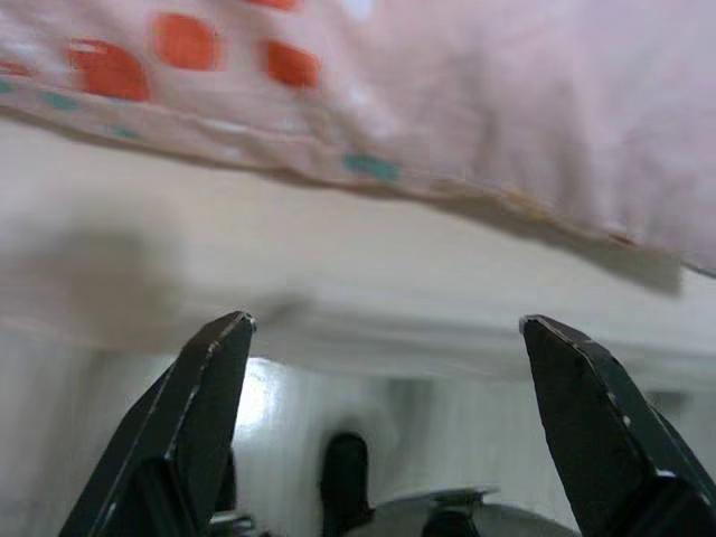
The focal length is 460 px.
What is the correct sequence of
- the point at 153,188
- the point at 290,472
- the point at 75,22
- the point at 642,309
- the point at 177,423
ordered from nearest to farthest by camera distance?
the point at 177,423, the point at 75,22, the point at 153,188, the point at 642,309, the point at 290,472

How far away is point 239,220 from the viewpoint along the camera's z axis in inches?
9.27

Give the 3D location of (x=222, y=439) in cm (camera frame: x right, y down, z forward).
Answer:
(-2.6, 3.3, 8.7)

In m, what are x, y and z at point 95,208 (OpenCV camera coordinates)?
(-0.129, -0.029, 0.222)

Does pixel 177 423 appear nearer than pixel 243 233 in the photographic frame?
Yes

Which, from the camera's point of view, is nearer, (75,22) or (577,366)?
(577,366)

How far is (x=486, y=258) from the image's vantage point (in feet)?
0.878

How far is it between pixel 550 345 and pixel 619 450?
0.030 m

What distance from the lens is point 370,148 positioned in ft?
0.635

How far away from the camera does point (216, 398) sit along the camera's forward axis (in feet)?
0.279

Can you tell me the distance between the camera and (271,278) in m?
0.261

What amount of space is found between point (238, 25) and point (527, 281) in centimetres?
21.3

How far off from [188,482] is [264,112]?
146mm

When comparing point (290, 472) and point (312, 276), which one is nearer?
point (312, 276)

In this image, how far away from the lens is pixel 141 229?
0.762ft

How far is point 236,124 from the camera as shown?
186 millimetres

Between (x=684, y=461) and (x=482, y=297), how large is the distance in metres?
0.223

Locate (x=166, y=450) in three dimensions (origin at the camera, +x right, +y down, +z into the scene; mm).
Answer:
(-28, 27, 67)

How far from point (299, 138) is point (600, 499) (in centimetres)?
16.4

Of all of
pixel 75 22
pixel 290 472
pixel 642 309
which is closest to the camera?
pixel 75 22

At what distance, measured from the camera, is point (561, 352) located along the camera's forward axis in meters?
0.094

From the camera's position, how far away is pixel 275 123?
18.6 cm

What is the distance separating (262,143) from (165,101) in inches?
1.61
